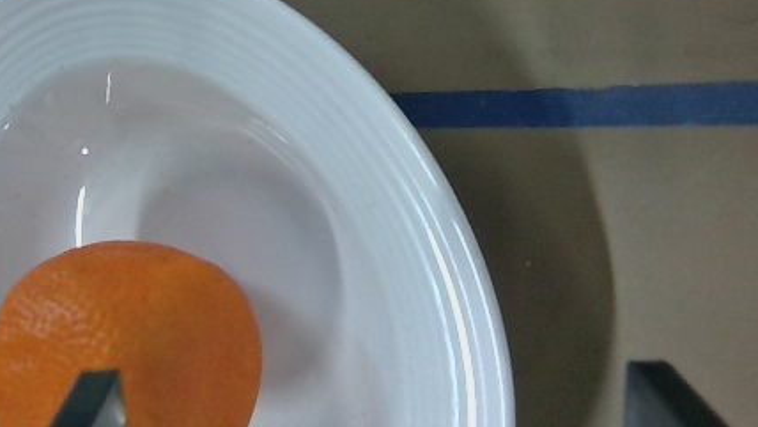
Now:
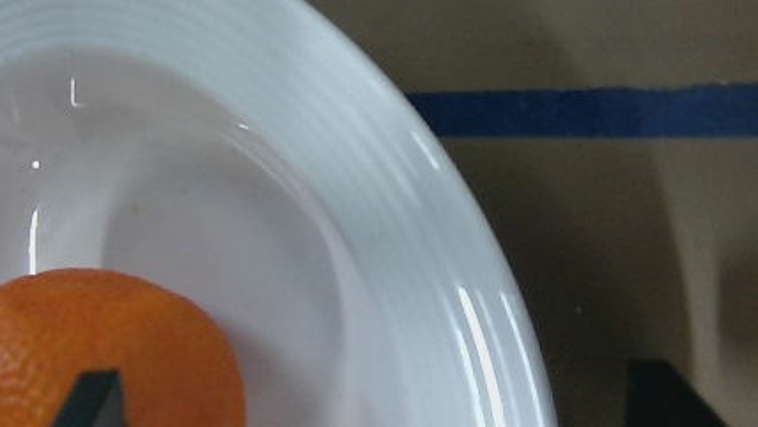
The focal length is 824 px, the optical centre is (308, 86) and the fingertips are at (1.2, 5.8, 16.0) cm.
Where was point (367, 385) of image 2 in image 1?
[362, 330]
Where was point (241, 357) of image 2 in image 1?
[258, 309]
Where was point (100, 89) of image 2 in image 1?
[137, 91]
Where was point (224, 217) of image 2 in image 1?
[241, 195]
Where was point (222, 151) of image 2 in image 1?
[241, 141]
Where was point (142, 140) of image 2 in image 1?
[172, 133]
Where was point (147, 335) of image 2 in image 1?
[185, 291]
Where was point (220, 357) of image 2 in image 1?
[241, 309]
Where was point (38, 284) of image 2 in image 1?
[92, 252]
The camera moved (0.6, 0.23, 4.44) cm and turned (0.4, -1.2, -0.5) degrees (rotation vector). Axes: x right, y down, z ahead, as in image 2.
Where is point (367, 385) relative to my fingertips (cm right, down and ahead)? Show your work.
In image 1: (362, 330)
Lens distortion: small
Without the rotation = (362, 330) rotated by (-0.4, 1.2, 0.5) degrees = (377, 337)
Shift in y = 337 - 385 = -48 px
Pixels from centre = 337 - 86 = 251 px
Depth = (focal length * move down - pixels from centre * move ahead) / shift = (824 * 0.23 - 251 * 4.44) / (-48) = (189.52 - 1114.44) / (-48) = -924.92 / (-48) = 19.3 cm
Right of the camera = (x - centre x) * depth / focal length = (367 - 308) * 19.3 / 824 = 1.4 cm
Down from the camera = (y - centre y) * depth / focal length = (385 - 86) * 19.3 / 824 = 7.0 cm
From the fingertips = (right, down, depth) - fingertips = (1.4, 7.0, 19.3) - (1.2, 5.8, 16.0) = (0.2, 1.2, 3.3) cm
If I closed now, would that point be between the fingertips? no
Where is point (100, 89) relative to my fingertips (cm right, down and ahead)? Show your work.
In image 1: (137, 91)
Lens distortion: small
Without the rotation = (137, 91) rotated by (-0.4, 1.2, 0.5) degrees = (155, 95)
Shift in x = 155 - 100 = 55 px
Pixels from centre = 155 - 308 = -153 px
Depth = (focal length * move right - pixels from centre * move ahead) / shift = (824 * 0.6 - (-153) * 4.44) / 55 = (494.4 - (-679.32)) / 55 = 1173.72 / 55 = 21.3 cm
Right of the camera = (x - centre x) * depth / focal length = (100 - 308) * 21.3 / 824 = -5.4 cm
Down from the camera = (y - centre y) * depth / focal length = (89 - 86) * 21.3 / 824 = 0.1 cm
From the fingertips = (right, down, depth) - fingertips = (-5.4, 0.1, 21.3) - (1.2, 5.8, 16.0) = (-6.6, -5.7, 5.3) cm
If I closed now, would that point be between the fingertips? no
